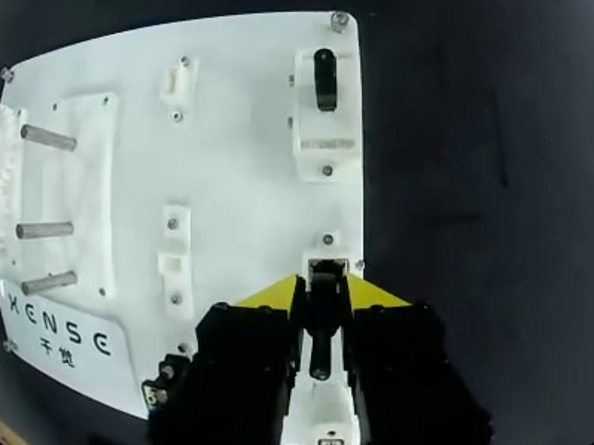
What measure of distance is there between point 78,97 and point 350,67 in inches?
6.52

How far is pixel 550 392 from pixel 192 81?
32.0 centimetres

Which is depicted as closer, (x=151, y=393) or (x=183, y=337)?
(x=151, y=393)

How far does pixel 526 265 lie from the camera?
0.151 m

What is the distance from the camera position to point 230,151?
0.151 m

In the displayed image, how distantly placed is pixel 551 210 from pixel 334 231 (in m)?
0.136

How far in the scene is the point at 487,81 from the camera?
14.4cm

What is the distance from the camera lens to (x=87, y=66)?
156 mm

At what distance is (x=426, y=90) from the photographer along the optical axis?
0.487ft

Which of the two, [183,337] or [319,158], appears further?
[183,337]

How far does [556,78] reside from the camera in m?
0.139

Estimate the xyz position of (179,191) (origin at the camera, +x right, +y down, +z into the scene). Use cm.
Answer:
(-6.1, -1.4, 15.5)

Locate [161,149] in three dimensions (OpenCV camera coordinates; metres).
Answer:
(-0.073, -0.036, 0.154)

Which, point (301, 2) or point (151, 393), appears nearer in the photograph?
point (151, 393)

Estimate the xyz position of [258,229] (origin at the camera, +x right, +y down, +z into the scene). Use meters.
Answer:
(-0.019, 0.004, 0.152)

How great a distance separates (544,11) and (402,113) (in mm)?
151

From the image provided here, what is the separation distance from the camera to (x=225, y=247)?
0.507 ft

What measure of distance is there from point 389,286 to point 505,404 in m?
0.136

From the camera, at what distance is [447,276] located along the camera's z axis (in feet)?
0.508

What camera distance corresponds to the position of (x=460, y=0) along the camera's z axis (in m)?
0.141

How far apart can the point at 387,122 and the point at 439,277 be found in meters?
0.088
